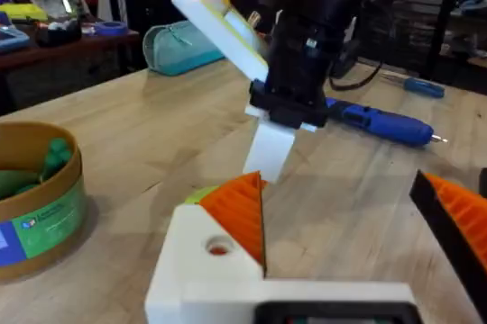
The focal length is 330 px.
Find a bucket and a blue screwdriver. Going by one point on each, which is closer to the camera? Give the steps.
Bucket: at (25, 202), depth ≈ 25.9 cm
Blue screwdriver: at (378, 121), depth ≈ 57.0 cm
Compare the depths: 25.9 < 57.0
Answer: bucket
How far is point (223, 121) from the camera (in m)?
0.584
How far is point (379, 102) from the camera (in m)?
0.726
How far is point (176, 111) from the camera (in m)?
0.602
